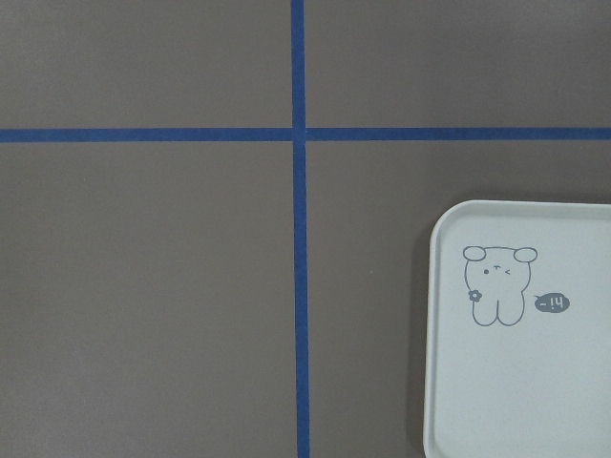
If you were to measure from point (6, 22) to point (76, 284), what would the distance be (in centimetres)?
20.2

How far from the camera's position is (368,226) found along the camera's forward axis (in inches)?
13.51

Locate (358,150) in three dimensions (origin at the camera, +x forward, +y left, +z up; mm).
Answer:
(342, -40, 63)

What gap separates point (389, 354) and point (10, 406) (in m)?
0.290

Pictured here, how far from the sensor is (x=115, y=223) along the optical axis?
0.334 meters

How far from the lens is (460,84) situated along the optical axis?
34.5 cm

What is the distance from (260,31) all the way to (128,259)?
0.652ft

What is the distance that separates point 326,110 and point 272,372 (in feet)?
0.676

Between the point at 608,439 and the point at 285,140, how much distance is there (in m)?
0.352

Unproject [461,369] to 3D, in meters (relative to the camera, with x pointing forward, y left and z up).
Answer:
(0.347, -0.122, -0.108)

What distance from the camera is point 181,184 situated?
0.336m

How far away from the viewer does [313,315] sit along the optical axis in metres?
0.343

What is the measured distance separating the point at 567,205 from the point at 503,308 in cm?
9.2

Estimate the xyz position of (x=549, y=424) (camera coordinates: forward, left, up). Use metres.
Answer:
(0.352, -0.194, -0.154)

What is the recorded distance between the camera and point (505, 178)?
0.348 m

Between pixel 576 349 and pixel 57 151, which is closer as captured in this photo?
pixel 57 151

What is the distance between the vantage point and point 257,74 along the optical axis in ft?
1.105

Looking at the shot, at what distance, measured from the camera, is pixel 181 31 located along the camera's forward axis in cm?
33.3

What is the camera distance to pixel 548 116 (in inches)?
13.73
